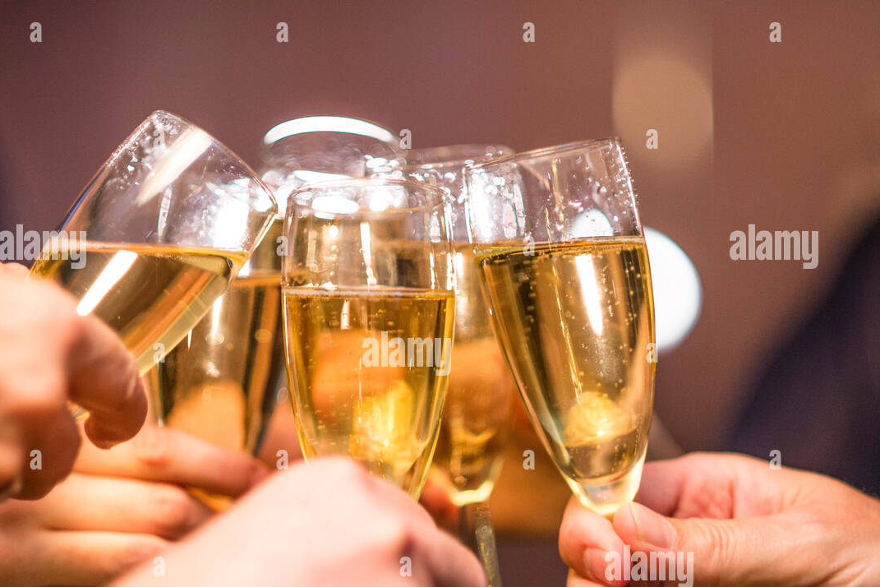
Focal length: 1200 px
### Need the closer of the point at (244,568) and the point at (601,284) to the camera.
the point at (244,568)

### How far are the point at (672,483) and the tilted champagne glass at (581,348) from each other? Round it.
15 centimetres

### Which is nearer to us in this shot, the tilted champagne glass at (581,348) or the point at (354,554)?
the point at (354,554)

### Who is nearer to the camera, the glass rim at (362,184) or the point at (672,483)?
the glass rim at (362,184)

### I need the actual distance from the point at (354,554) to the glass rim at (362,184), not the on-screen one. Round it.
14 centimetres

